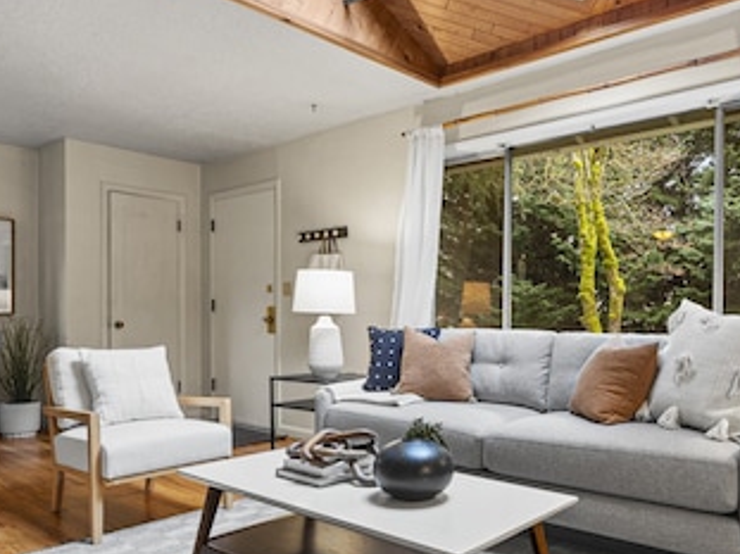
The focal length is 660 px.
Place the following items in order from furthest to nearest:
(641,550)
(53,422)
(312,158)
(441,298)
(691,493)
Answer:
(312,158)
(441,298)
(53,422)
(641,550)
(691,493)

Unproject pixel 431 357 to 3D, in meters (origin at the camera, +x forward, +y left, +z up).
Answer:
(3.39, -0.34, -0.43)

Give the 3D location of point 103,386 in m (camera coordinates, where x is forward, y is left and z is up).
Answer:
(3.30, 1.24, -0.54)

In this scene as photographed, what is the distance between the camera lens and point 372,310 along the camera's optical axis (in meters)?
4.54

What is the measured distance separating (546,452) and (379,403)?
1.05 meters

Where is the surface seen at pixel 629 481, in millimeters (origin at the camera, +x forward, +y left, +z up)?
(2148, -915, -721)

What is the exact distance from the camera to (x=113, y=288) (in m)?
5.75

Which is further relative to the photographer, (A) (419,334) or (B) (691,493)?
(A) (419,334)

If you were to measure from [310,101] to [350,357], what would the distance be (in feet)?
5.67

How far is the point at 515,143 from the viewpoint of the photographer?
3924 millimetres

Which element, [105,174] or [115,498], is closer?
[115,498]

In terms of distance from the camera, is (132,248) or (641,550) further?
(132,248)

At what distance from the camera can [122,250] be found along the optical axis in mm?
5818

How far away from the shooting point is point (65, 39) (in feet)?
12.0

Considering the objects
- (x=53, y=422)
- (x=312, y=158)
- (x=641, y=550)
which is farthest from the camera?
(x=312, y=158)

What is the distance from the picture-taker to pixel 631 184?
352 cm

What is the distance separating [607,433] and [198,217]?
472 cm

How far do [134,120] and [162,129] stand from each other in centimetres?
25

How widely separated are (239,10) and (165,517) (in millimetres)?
2372

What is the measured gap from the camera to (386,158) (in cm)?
452

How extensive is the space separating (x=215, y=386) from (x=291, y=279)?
144 centimetres

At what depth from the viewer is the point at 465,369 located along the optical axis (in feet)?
11.0

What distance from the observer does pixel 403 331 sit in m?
3.72
